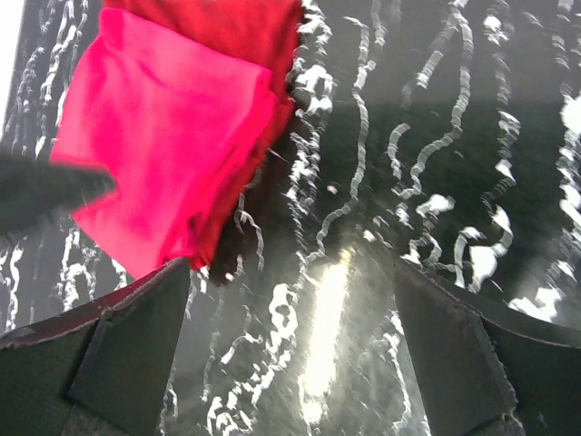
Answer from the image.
Is the crimson cloth @ 166,113 positioned to the left or right of the gripper in this frame? Answer in JSON.
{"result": "left"}
Along the tool's pointing axis, how far past the tip is the crimson cloth @ 166,113? Measure in centimeters. Answer in JSON.
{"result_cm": 20.3}
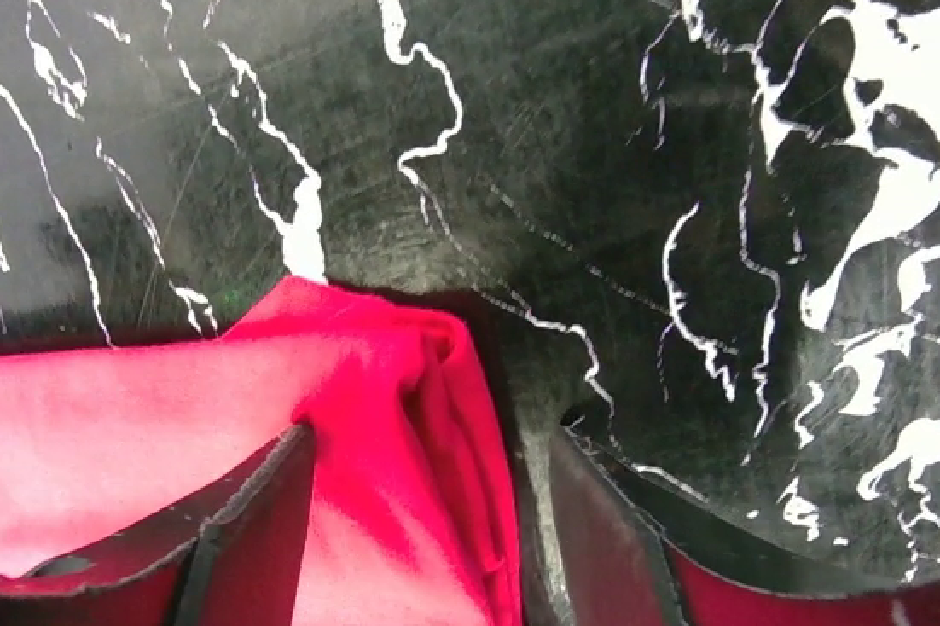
Is the crimson cloth @ 33,452 positioned to the left or right of the gripper in this frame? Answer in JSON.
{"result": "left"}
Along the tool's pointing axis, how far past the tip is the crimson cloth @ 33,452? Measure in centimeters. Answer in JSON.
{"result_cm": 1.5}
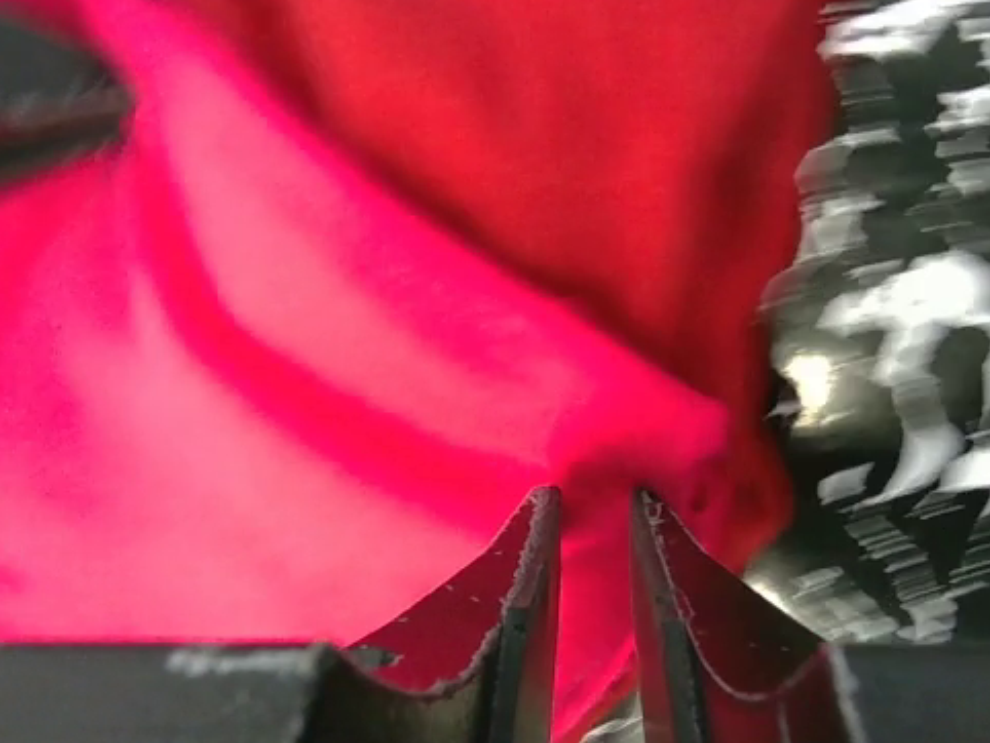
Along the tool's pointing axis, how far past the tip is the crimson cloth @ 592,89? Measure in centimeters. Answer in JSON.
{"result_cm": 5.1}
